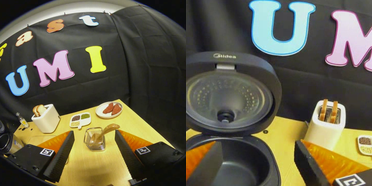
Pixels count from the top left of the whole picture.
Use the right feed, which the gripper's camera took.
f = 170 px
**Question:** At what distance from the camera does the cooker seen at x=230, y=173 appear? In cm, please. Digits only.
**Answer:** 38.9

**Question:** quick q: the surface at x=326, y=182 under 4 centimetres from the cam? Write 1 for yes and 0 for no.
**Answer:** 0

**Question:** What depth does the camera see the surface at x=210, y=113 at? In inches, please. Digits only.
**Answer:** 14.2

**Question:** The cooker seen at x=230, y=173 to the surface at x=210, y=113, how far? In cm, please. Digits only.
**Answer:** 20.4

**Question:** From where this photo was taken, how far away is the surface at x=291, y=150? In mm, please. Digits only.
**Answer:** 598

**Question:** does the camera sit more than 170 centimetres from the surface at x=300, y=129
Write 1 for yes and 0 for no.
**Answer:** 0

